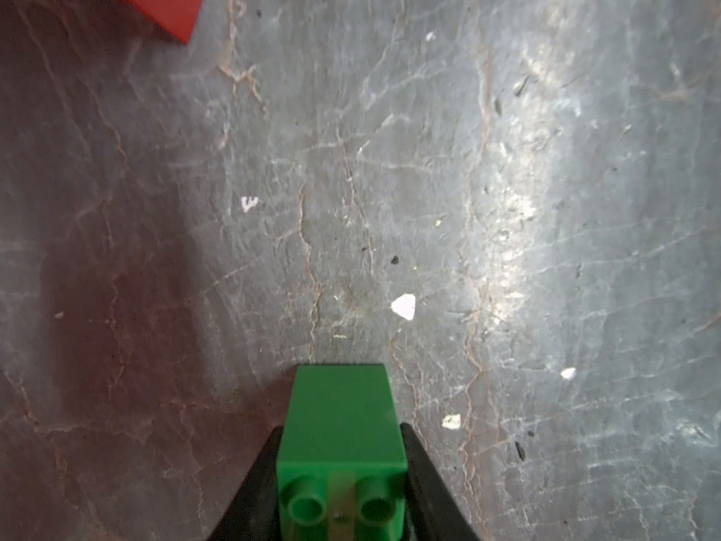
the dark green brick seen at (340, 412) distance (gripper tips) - 16 mm
